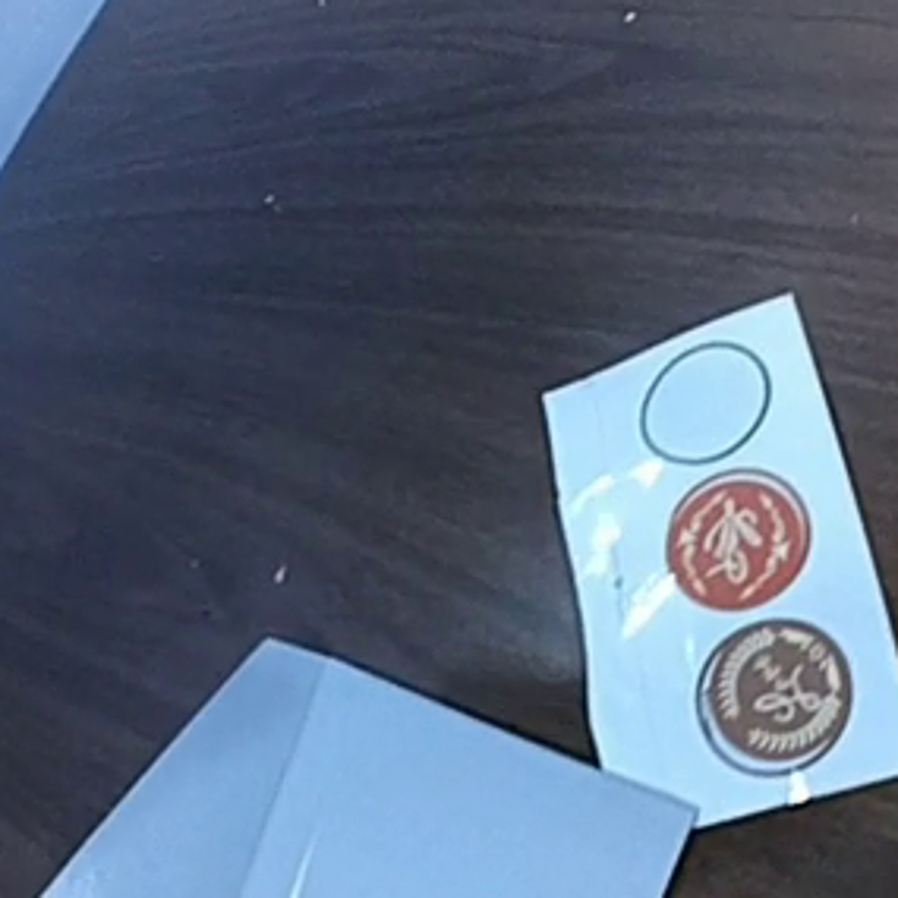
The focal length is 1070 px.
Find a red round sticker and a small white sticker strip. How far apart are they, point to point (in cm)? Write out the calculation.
Red round sticker: pixel (738, 546), depth: about 22.9 cm
Small white sticker strip: pixel (745, 672), depth: about 22.0 cm
Offset across the image: about 2.7 cm
Depth offset = 22.9 - 22.0 = 0.9 cm
Straight-line distance = sqrt(offset across the image^2 + depth offset^2) = sqrt(2.7^2 + 0.9^2) = 2.8 cm
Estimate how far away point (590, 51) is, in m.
0.303
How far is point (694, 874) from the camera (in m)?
0.214
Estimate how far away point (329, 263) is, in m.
0.326
